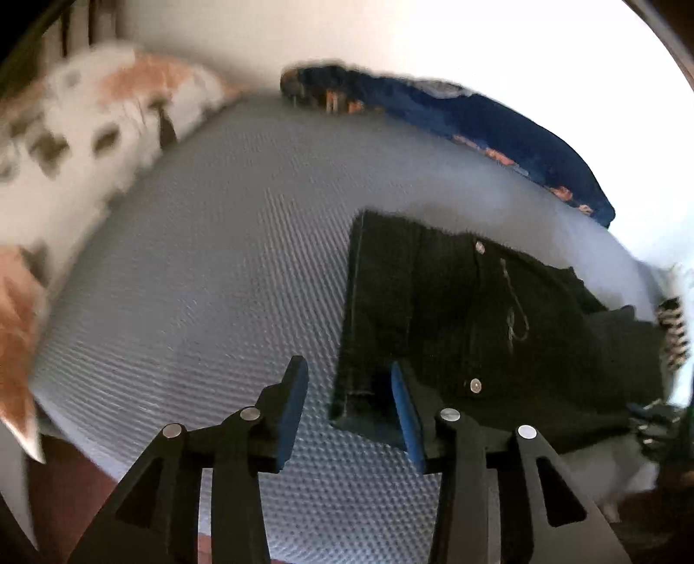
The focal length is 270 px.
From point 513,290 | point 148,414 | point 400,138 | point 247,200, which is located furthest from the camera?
point 400,138

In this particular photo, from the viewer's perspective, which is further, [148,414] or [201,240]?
[201,240]

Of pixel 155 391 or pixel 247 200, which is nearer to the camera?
pixel 155 391

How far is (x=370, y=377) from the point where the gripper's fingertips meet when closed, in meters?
0.022

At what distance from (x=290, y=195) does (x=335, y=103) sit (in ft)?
0.803

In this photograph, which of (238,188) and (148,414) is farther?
(238,188)

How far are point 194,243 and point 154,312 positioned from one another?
73mm

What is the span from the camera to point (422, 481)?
0.150 m

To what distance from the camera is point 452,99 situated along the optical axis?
33.2 cm

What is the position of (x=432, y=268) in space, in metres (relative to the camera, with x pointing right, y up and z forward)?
(0.063, 0.018, 0.190)

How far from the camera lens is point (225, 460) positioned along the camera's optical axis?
55 millimetres

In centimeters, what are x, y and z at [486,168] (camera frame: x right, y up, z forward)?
(24.4, 21.8, 38.4)

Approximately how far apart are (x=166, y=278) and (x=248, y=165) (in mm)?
164

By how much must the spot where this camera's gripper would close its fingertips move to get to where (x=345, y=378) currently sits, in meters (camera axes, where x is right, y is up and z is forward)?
(-0.001, -0.012, 0.011)

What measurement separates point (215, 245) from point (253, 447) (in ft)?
0.642

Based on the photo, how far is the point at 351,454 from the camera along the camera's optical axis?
0.512ft

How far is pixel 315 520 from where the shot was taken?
127mm

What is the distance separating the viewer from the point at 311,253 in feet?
0.750

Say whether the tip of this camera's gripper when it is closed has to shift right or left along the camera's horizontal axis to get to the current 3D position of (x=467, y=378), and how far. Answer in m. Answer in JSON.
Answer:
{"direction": "right", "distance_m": 0.081}

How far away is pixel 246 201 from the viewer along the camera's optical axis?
245 millimetres

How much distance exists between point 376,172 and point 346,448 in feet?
0.959

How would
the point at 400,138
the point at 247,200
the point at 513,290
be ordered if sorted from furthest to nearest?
the point at 400,138
the point at 247,200
the point at 513,290

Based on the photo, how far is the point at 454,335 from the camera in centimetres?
17.3

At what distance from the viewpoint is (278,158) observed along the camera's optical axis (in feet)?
0.943

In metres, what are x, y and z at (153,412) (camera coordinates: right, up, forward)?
(-0.138, -0.085, 0.139)

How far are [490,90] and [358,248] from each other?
488 millimetres

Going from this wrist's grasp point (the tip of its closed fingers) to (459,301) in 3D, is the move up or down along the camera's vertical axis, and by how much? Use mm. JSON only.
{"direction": "up", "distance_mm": 29}
